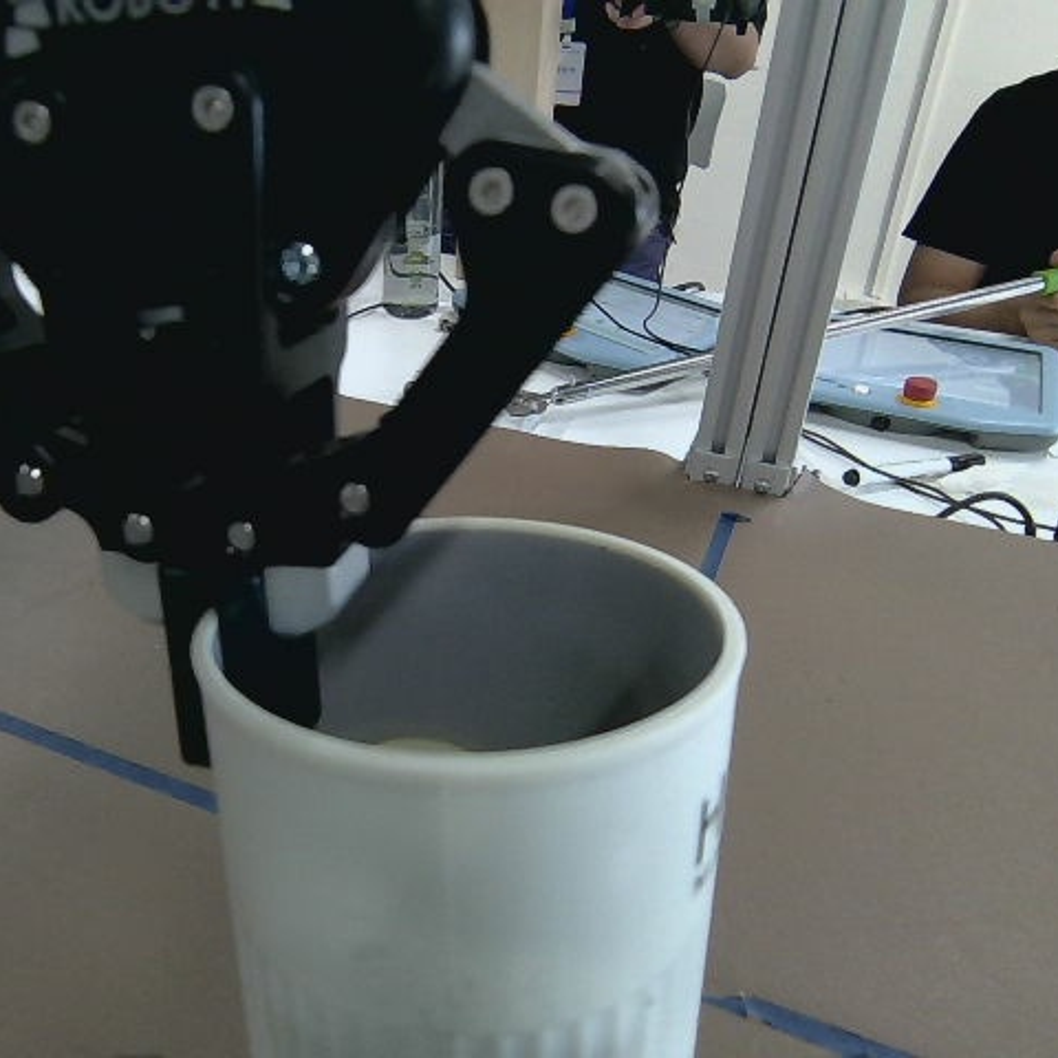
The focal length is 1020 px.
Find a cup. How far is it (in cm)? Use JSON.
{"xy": [470, 840], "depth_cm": 14.8}
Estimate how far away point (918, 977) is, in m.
0.375
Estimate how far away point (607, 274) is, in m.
0.134
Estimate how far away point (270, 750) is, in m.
0.154
